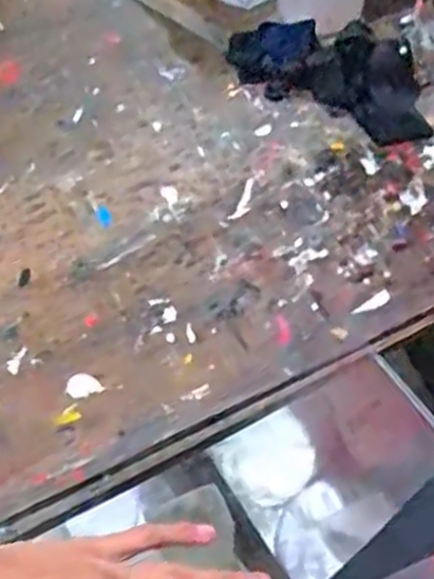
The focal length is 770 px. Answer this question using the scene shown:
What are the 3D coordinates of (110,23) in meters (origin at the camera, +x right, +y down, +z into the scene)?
(-0.106, -0.265, 0.754)

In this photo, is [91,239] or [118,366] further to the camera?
[91,239]

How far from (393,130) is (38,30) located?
1.202 ft

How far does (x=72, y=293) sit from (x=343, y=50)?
0.336m

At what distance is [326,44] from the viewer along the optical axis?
0.697 m

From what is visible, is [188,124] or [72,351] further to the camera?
[188,124]

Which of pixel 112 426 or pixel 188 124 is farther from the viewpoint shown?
pixel 188 124

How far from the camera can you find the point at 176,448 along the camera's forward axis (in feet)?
1.622

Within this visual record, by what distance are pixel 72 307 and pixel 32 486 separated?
0.135 meters

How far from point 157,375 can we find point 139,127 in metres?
0.251

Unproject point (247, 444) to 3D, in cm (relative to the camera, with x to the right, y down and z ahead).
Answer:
(4.3, 22.1, 110.8)

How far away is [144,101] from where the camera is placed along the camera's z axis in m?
0.689

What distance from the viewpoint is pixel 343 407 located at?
1.129 metres

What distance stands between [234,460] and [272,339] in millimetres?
599

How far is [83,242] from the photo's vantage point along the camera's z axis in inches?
23.14

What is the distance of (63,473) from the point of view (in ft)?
1.564

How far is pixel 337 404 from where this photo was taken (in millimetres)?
1129

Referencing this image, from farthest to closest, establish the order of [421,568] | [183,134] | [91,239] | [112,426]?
[183,134]
[91,239]
[112,426]
[421,568]

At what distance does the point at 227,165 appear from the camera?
2.106 ft

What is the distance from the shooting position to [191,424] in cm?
50.1

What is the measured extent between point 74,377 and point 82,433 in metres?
0.042

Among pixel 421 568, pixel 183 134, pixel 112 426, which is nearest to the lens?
pixel 421 568

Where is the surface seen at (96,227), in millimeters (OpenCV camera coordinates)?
(-95, -49, 599)
